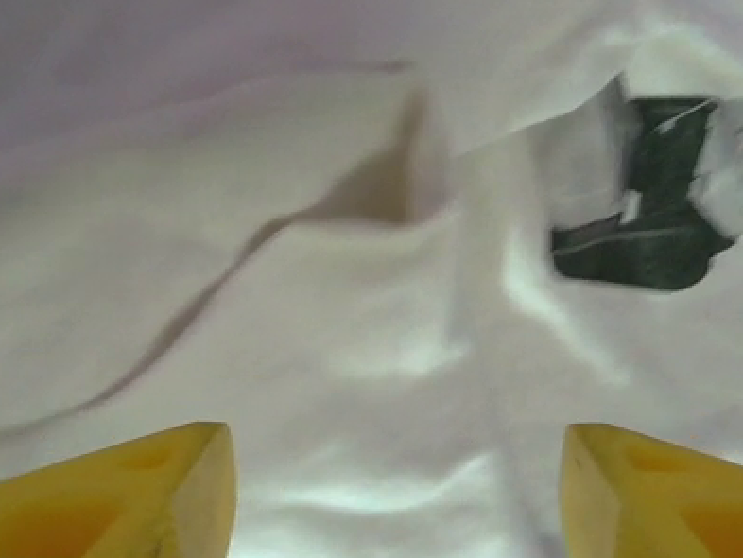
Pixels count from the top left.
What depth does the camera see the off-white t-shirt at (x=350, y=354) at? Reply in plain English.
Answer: Around 19.7 centimetres.
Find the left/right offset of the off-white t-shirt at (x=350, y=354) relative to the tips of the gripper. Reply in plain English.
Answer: Roughly 1.2 centimetres to the left.
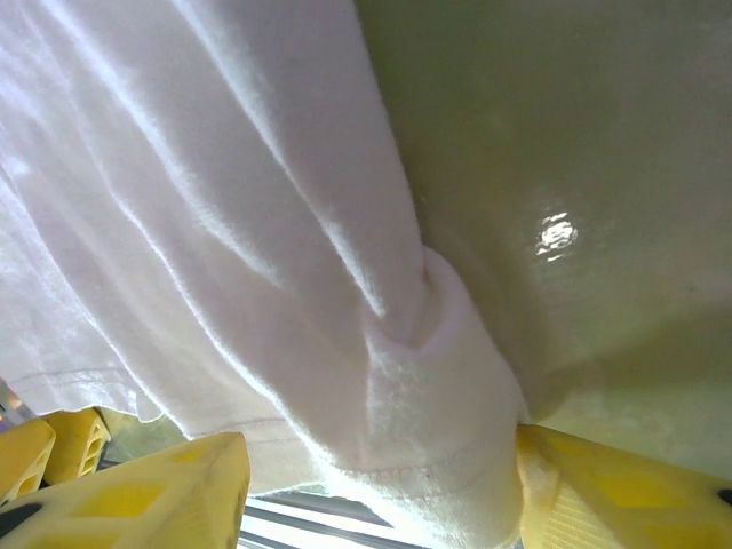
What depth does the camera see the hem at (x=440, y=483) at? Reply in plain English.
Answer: Around 7.7 centimetres.
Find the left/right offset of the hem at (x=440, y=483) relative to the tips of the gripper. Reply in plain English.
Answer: Roughly 1.1 centimetres to the right.
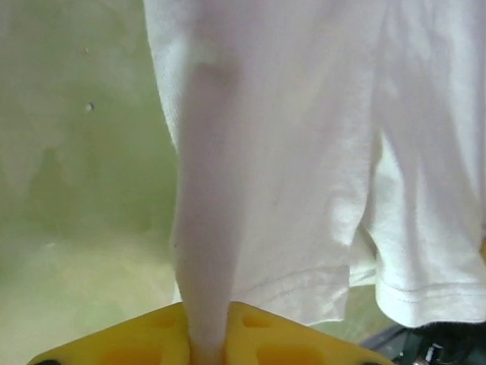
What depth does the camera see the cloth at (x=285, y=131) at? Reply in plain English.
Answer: Around 14.4 centimetres.
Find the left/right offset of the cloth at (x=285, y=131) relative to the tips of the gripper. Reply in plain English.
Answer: Roughly 2.7 centimetres to the right.
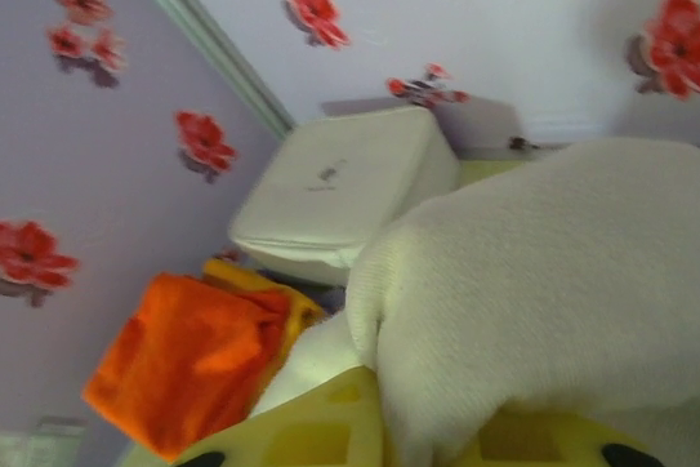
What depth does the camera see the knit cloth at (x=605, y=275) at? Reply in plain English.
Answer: Around 8.0 centimetres.
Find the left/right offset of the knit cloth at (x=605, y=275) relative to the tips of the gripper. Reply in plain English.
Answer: Roughly 3.0 centimetres to the right.
